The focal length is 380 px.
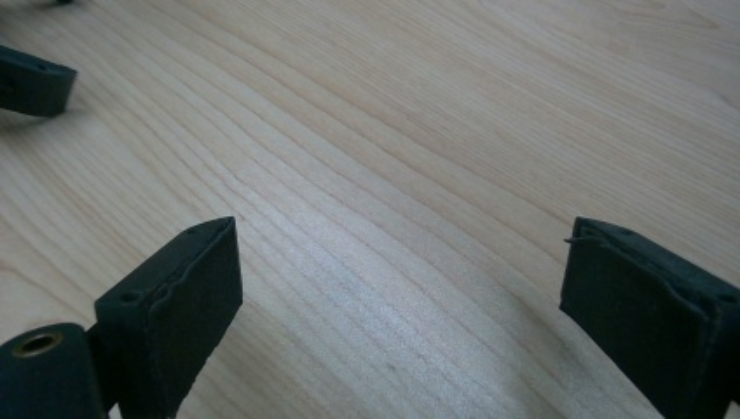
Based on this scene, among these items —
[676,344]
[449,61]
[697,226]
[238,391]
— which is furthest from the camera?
[449,61]

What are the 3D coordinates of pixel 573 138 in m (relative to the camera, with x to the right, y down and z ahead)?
(0.079, -0.027, 0.145)

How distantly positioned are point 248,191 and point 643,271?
118 mm

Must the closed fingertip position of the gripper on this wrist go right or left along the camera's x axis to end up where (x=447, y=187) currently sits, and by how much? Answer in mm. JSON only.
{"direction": "right", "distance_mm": 19}

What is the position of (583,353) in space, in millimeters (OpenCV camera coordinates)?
(59, 40, 104)

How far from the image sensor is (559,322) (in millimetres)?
109

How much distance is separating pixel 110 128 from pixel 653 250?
0.621 ft

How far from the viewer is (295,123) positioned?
15.5 centimetres

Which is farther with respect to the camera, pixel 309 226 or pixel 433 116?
pixel 433 116

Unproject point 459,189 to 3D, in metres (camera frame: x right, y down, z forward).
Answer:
(0.032, -0.007, 0.135)

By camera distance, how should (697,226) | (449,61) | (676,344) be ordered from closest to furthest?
1. (676,344)
2. (697,226)
3. (449,61)

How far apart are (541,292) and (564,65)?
0.111 metres

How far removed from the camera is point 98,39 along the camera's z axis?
0.193 metres

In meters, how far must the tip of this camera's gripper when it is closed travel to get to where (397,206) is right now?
0.021

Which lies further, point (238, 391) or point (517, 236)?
point (517, 236)

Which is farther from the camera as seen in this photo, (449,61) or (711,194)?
(449,61)

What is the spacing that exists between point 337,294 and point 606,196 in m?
0.098

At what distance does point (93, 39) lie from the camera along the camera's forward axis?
19.3cm

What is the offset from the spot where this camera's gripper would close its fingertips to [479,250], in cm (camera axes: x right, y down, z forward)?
(2.7, 0.7, 0.9)

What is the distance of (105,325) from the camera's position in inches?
2.22

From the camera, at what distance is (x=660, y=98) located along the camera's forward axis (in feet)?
0.511

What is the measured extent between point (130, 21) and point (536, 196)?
21.9 cm

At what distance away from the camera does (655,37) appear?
0.580 feet

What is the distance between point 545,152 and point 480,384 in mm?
88

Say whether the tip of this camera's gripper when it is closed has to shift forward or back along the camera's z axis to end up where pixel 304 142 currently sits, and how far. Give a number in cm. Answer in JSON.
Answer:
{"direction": "forward", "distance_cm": 3.7}

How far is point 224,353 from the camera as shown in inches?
4.28

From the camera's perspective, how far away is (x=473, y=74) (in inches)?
6.58
